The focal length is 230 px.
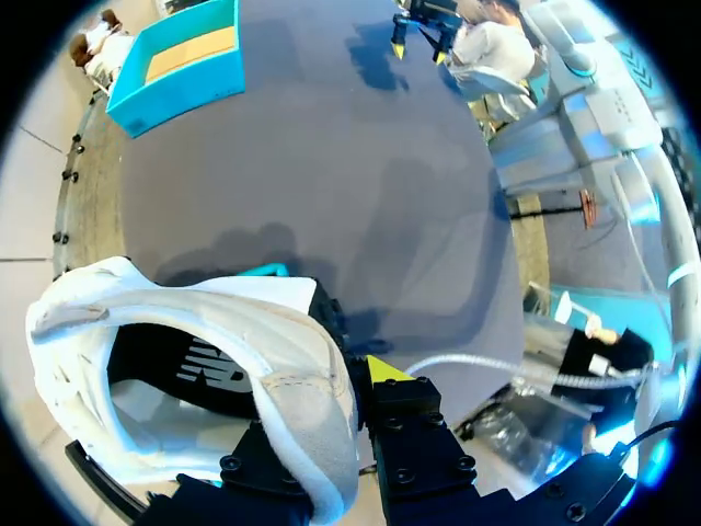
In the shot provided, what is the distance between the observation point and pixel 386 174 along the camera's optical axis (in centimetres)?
45.9

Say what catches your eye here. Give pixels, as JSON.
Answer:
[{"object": "shoe", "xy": [208, 329]}]

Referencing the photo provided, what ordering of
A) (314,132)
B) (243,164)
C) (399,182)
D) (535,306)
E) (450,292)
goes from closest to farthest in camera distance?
(243,164) → (314,132) → (399,182) → (450,292) → (535,306)

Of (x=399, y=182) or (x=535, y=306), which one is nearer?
(x=399, y=182)

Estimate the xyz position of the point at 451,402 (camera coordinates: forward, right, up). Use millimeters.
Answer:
(535, 294, -384)

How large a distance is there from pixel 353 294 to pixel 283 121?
38.8 centimetres

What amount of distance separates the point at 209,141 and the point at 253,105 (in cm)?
12.3

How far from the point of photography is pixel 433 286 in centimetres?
49.5

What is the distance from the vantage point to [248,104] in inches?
14.75

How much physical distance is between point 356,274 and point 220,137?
402 millimetres

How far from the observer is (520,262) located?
1.639m

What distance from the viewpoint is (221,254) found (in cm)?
38.0

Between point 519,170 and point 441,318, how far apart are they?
0.739 meters

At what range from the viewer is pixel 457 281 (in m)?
0.514

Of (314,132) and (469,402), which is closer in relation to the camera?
(314,132)

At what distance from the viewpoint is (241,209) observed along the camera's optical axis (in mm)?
387

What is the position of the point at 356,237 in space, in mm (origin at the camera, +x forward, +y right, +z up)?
(445, 15, 60)

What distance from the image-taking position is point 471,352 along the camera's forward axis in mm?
540
